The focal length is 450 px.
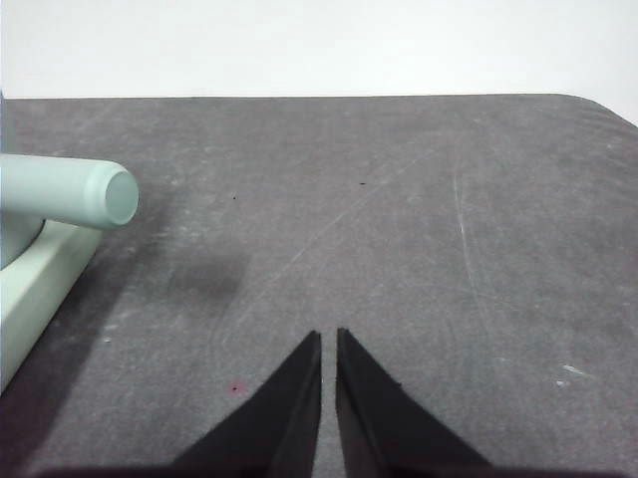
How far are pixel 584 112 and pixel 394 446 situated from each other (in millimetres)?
709

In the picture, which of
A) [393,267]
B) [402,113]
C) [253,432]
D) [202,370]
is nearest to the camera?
[253,432]

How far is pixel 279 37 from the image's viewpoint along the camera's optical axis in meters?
0.65

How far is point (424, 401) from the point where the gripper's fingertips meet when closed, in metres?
0.14

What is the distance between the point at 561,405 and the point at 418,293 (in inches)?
4.27

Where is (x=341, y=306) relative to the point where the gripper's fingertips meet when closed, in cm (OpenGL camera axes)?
(0.9, -1.7, -18.0)

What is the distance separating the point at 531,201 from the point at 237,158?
30.5cm

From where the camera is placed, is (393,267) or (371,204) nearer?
(393,267)

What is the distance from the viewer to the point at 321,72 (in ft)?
2.21

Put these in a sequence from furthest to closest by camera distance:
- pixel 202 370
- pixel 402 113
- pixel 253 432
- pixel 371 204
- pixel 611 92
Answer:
pixel 611 92, pixel 402 113, pixel 371 204, pixel 202 370, pixel 253 432

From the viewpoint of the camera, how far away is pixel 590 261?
348 mm

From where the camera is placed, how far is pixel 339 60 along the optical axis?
2.183 ft

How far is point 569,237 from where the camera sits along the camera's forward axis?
0.38 m

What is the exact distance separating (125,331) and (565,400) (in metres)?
0.26

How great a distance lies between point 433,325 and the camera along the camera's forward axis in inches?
11.39

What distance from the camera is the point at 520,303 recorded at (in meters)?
0.31

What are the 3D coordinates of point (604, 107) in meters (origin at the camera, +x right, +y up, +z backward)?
(0.416, 0.196, -0.677)

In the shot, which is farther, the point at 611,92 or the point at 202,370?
the point at 611,92

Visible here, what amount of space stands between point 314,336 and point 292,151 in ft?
1.38

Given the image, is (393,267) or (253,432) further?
(393,267)

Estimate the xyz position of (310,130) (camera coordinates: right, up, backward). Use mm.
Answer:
(-21, 136, -570)

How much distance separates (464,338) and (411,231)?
0.12 metres

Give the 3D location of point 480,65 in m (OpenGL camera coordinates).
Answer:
(0.231, 0.259, -0.678)

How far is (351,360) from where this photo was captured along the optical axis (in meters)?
0.10

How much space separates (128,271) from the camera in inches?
13.06

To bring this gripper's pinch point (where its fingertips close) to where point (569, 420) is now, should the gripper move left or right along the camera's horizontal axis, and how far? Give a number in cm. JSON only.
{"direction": "right", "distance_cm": 12.5}

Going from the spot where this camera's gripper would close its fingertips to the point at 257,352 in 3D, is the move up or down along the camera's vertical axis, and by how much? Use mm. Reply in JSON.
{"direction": "down", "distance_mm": 39}
